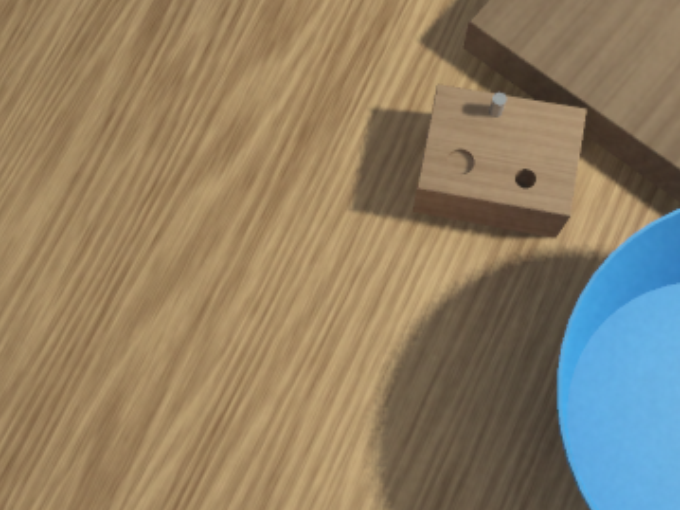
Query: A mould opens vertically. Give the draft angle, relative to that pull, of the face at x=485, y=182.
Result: 90 deg
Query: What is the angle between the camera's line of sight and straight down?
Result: 17 deg
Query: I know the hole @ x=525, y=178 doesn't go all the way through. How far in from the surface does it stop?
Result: 1.7 cm
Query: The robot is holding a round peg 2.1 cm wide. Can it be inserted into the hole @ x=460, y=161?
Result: no
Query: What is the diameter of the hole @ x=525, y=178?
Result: 1.0 cm
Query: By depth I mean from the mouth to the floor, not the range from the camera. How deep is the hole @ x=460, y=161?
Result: 0.3 cm
